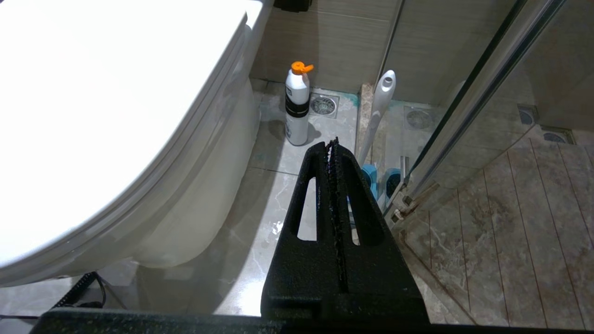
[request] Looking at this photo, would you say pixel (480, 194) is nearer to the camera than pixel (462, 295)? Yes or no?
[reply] No
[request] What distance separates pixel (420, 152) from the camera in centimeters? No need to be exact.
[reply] 40
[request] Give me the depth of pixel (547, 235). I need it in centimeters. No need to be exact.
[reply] 79
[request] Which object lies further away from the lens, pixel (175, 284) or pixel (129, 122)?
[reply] pixel (175, 284)
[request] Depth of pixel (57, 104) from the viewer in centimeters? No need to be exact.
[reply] 38
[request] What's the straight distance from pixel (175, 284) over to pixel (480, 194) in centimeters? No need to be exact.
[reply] 84
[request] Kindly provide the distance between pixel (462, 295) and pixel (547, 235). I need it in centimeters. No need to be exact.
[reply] 33
